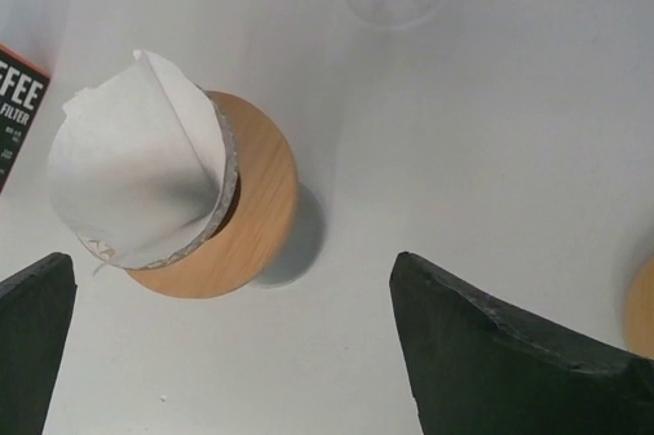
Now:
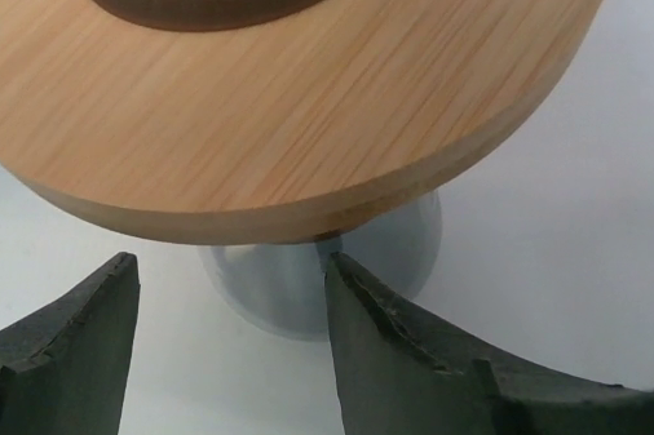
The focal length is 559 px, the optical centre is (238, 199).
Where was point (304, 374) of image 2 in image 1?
hidden
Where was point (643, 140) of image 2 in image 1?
[383, 116]
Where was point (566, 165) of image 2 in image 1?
[347, 132]
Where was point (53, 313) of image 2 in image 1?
on the gripper
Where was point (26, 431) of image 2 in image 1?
on the gripper
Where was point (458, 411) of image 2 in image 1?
on the gripper
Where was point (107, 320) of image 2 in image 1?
on the gripper
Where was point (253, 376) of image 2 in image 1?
hidden
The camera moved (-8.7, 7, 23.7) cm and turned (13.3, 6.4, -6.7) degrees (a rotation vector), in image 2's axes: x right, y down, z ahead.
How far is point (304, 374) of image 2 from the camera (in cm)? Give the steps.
Same point in image 1: hidden, so can't triangulate
Depth ≈ 19.4 cm
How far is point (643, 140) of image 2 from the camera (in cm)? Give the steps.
Same point in image 1: (383, 116)
Lens distortion: small
Without the rotation = (383, 116) rotated by (-13.3, -6.4, 6.7) degrees = (318, 260)
Shift in x = 318 - 643 = -325 px
Pixels from centre = 318 - 238 = 80 px
Depth = (focal length · move right - pixels from centre · move ahead) / shift = (559 · (-8.7) - 80 · 23.7) / (-325) = (-4863.3 - 1896) / (-325) = -6759.3 / (-325) = 20.8 cm
